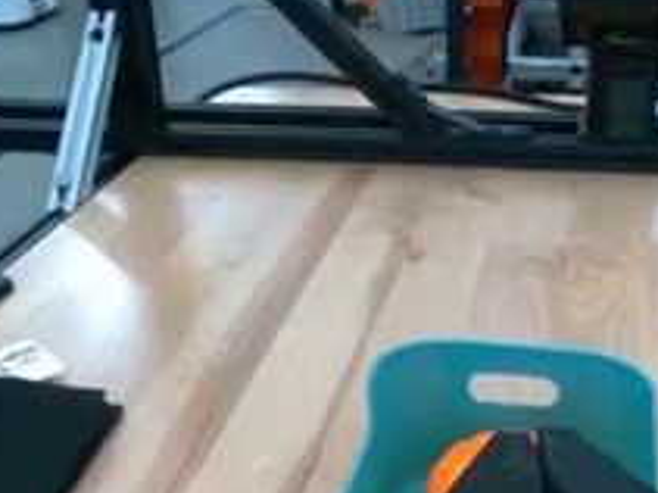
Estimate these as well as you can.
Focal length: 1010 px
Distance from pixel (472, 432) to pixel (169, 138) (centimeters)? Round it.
48 centimeters
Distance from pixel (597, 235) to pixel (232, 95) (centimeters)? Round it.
40 centimeters
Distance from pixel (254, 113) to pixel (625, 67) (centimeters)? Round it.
30 centimeters
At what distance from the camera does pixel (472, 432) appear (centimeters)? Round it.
40 centimeters
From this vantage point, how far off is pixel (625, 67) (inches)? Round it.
28 inches
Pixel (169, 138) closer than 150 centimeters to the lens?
yes
